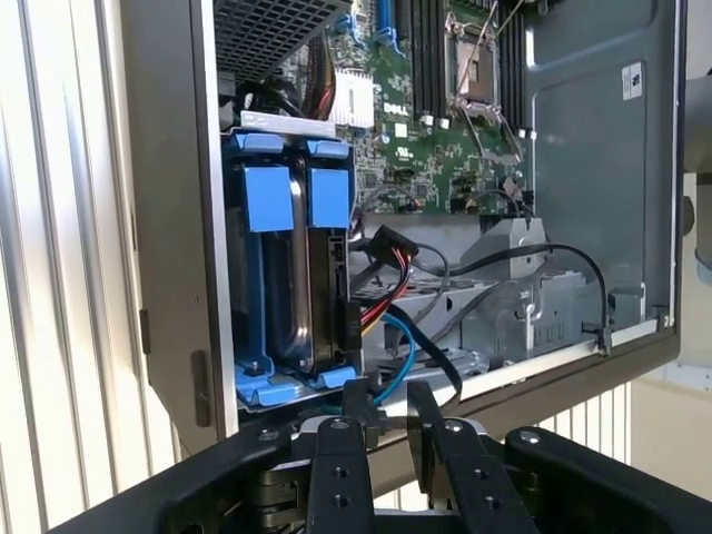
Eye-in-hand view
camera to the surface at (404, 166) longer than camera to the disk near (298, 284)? Yes.
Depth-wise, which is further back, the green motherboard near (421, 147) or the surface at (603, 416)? The surface at (603, 416).
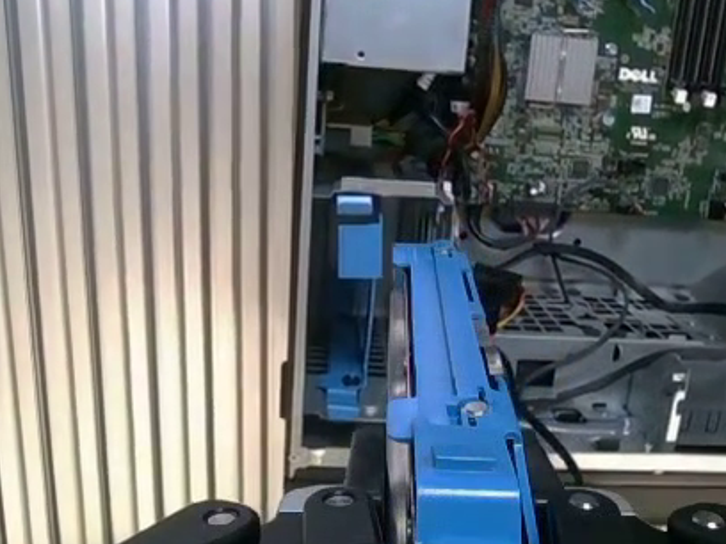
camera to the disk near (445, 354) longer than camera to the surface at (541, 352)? No.
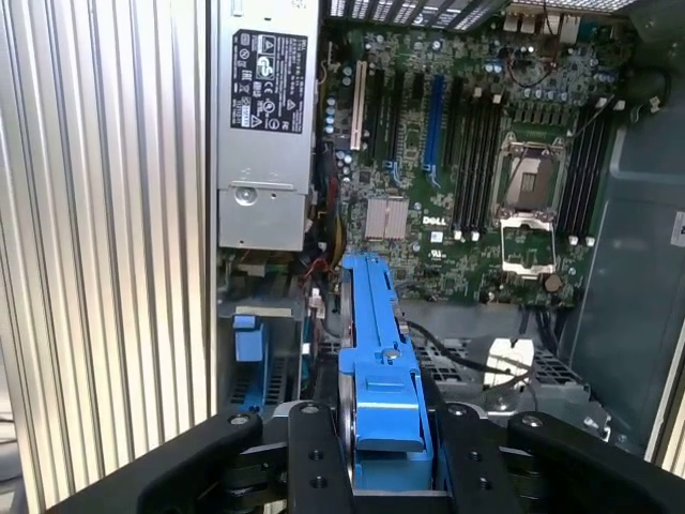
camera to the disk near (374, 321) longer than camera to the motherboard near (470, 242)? No.
